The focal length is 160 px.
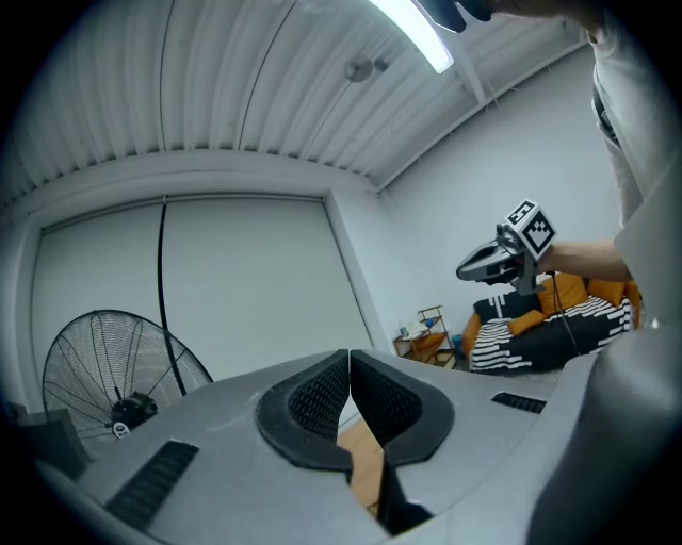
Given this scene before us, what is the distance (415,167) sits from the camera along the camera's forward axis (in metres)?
1.960

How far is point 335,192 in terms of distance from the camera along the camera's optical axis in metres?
1.868

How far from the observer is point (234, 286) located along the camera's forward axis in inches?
44.39

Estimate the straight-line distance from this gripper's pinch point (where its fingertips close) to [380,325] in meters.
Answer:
1.596

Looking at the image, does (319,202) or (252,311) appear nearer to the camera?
(252,311)

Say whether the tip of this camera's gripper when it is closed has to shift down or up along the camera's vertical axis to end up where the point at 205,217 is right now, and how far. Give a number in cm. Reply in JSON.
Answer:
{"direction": "up", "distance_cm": 53.0}

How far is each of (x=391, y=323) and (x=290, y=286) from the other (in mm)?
1105

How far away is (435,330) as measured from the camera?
6.347 ft

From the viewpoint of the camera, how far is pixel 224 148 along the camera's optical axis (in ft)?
3.620

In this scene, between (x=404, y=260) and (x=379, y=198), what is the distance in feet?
3.532

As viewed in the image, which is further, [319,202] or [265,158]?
[319,202]

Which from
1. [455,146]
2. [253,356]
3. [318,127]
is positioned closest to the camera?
[253,356]

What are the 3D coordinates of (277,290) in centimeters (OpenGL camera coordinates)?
(-57.5, -15.9, -132.0)

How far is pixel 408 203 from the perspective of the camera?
2.134 metres

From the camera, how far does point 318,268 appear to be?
1.619 meters

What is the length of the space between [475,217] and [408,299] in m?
1.295

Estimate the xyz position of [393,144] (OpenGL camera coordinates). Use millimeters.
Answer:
(636, 1661, -1731)

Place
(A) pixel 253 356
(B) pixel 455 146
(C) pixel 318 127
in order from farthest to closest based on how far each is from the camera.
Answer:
(B) pixel 455 146 → (C) pixel 318 127 → (A) pixel 253 356

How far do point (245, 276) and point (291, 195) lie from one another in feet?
3.483

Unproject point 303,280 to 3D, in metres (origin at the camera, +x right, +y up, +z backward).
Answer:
(-0.390, -0.084, -1.486)

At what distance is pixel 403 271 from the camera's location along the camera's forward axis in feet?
6.822

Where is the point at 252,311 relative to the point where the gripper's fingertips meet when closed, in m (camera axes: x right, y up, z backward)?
(-0.735, -0.260, -1.037)

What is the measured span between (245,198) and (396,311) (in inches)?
79.77

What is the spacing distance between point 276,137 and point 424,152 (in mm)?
1890

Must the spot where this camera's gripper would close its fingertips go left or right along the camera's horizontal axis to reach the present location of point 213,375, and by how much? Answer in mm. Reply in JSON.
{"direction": "left", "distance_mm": 928}

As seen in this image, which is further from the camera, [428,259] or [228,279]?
[428,259]

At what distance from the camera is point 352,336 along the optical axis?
1.573m
